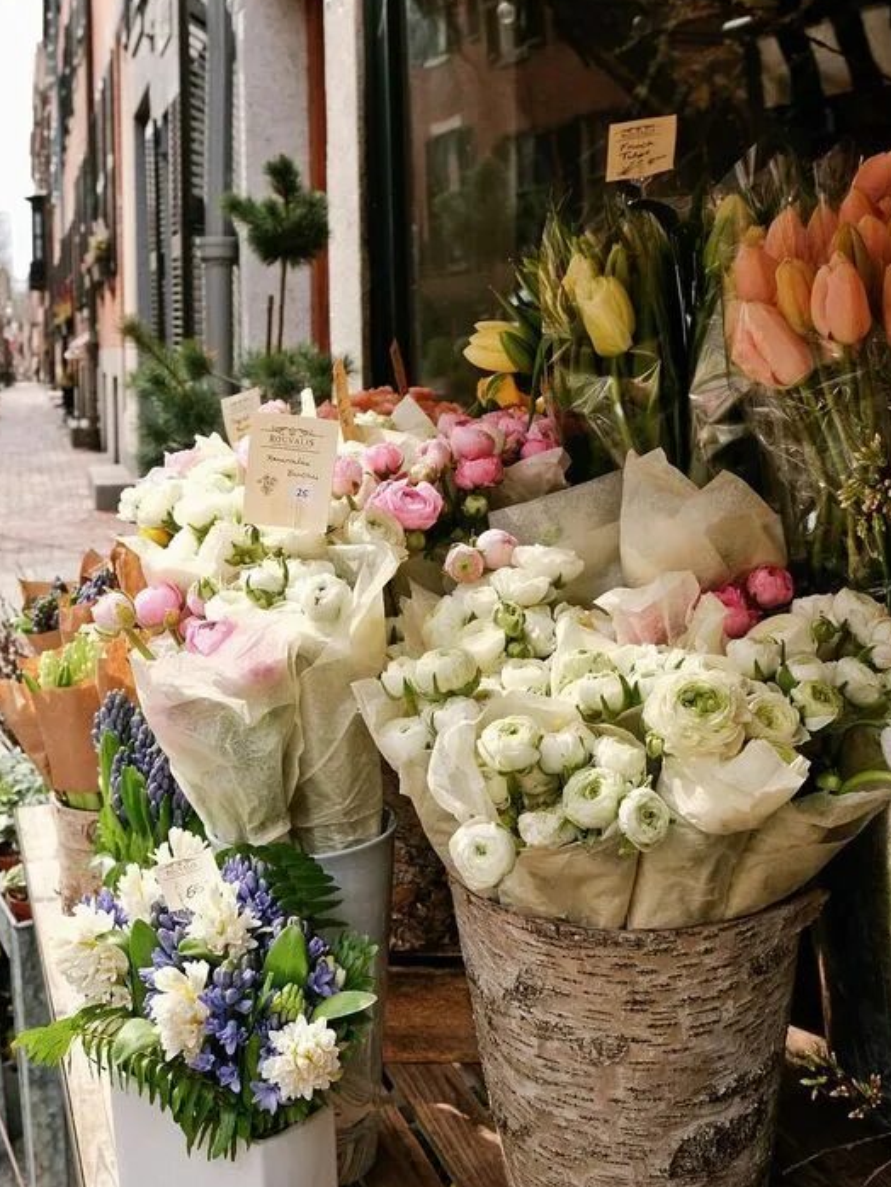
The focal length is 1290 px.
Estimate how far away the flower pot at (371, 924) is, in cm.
133.8
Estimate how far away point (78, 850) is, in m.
1.79
